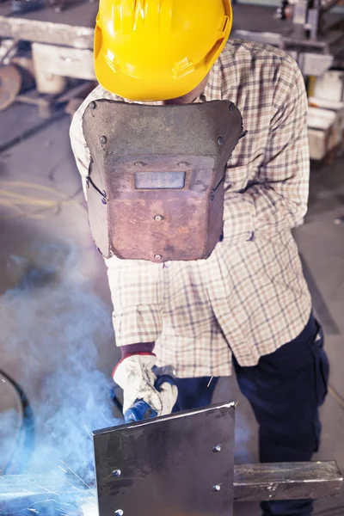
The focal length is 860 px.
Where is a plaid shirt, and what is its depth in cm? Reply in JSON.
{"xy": [254, 233], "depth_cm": 164.2}
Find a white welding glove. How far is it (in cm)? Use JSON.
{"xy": [144, 384], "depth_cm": 154.4}
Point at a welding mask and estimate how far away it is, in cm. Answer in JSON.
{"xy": [157, 176], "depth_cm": 134.9}
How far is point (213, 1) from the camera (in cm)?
143.8
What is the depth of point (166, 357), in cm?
176.2
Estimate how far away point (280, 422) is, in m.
1.864
